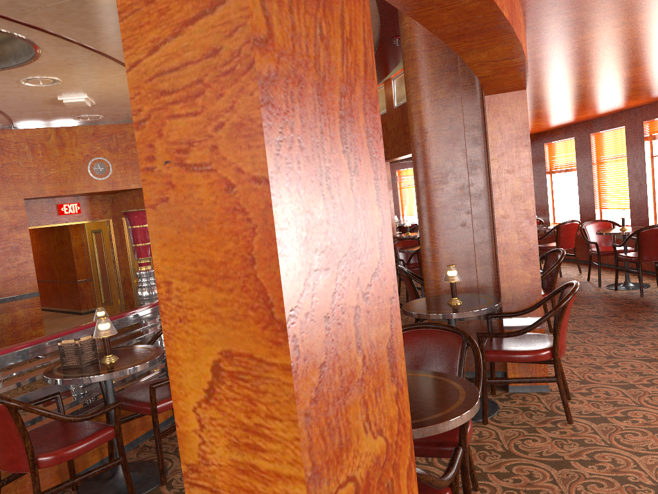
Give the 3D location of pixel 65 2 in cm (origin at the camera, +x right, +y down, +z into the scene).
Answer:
(-203, -194, 440)

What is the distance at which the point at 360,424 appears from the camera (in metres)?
0.94

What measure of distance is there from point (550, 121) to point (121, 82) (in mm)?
5844

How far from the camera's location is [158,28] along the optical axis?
2.77 ft

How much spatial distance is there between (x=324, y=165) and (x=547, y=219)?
33.2 feet

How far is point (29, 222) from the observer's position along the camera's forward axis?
9686 millimetres

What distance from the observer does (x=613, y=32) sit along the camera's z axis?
328cm

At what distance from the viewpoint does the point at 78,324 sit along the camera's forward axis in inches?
444

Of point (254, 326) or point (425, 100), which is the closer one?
point (254, 326)

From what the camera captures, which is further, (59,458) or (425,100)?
(425,100)

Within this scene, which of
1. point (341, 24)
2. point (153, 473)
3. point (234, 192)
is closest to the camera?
point (234, 192)

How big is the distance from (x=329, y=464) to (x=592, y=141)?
30.0 feet

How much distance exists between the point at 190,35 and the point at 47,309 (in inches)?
569

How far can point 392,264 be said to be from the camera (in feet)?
3.45

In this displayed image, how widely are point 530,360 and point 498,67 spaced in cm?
169

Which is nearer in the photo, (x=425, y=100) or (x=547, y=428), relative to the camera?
(x=547, y=428)

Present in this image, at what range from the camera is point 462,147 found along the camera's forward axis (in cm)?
422

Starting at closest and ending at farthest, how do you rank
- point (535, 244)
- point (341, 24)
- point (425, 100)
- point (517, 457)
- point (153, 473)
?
point (341, 24)
point (517, 457)
point (153, 473)
point (535, 244)
point (425, 100)

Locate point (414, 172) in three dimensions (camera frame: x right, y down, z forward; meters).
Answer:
(0.67, -0.64, 4.44)

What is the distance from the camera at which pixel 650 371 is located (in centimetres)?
411

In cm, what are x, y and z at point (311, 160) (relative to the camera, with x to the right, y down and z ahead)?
(-3, -14, 85)

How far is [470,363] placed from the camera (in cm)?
439

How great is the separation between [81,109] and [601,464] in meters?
8.08
